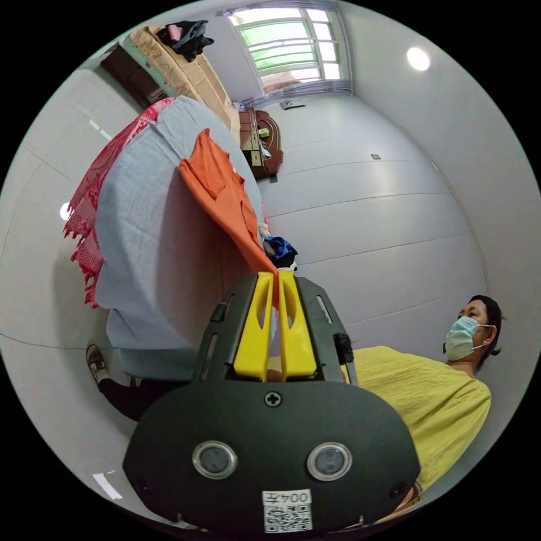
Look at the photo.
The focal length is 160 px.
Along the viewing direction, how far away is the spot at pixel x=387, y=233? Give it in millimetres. 1286
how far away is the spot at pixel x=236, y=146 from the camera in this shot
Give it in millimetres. 880
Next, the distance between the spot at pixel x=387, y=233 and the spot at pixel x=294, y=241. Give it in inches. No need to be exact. 37
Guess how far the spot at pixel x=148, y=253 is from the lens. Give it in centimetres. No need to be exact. 24
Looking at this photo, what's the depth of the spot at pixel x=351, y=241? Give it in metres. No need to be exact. 1.38
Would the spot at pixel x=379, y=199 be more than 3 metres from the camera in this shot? No.
